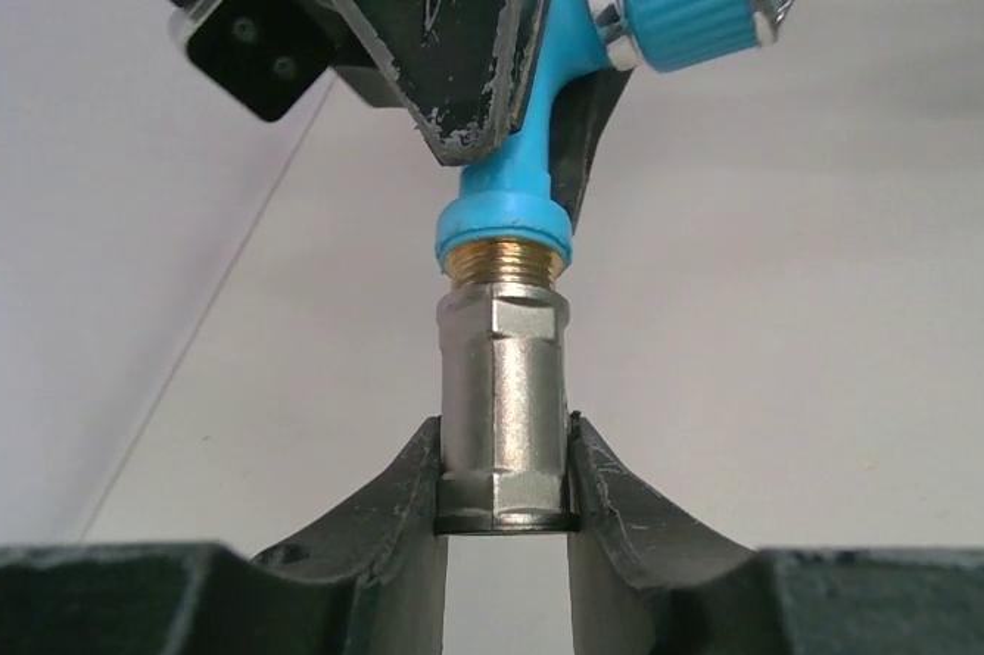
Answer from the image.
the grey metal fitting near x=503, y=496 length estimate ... 1.8 in.
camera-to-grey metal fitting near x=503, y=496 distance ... 4.3 in.
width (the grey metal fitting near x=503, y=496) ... 0.9 in.
